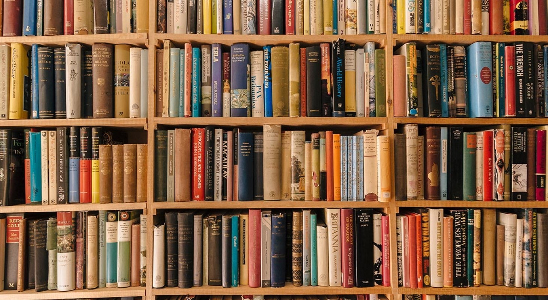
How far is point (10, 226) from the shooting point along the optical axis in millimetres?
1192

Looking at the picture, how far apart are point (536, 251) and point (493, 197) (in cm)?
24

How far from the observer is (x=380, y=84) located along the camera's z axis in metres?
1.20

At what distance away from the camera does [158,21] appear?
1.22 m

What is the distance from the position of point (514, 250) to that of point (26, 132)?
1850mm

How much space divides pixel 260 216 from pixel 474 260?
797mm

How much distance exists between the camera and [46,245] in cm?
119

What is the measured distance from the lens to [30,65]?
48.8 inches

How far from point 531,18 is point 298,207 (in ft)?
3.67

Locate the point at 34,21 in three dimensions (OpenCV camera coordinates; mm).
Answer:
(-894, -481, 1209)

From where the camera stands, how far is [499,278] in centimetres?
119

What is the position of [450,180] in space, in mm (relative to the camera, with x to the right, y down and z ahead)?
(649, 114, 1190)

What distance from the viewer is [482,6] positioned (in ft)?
3.94

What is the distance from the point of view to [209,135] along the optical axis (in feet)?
3.97

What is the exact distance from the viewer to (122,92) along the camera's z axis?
121 cm

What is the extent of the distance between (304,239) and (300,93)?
0.54 metres

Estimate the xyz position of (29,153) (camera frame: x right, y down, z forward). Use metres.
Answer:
(-0.91, 0.01, 1.21)

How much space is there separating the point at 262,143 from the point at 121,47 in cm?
64
